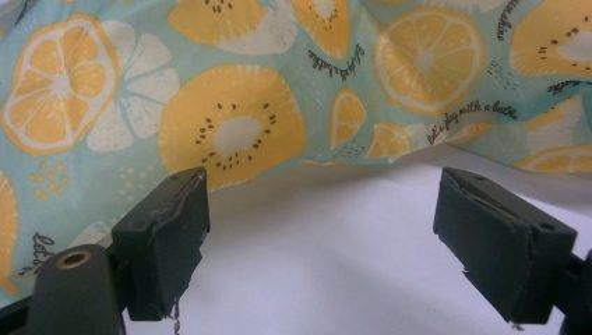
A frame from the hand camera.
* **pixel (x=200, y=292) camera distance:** 14.2 cm.
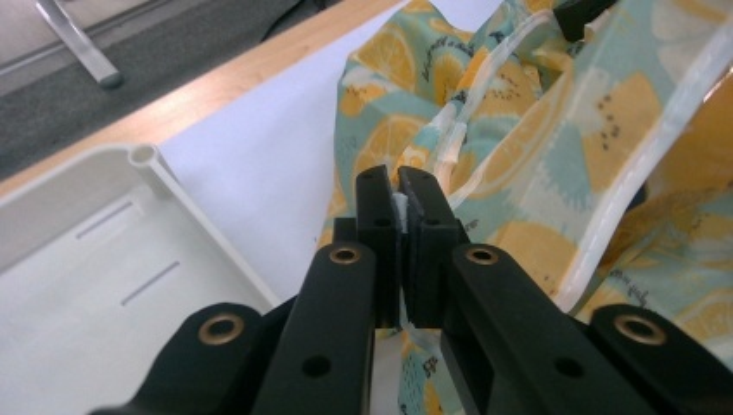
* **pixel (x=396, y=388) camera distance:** 19.4 cm.
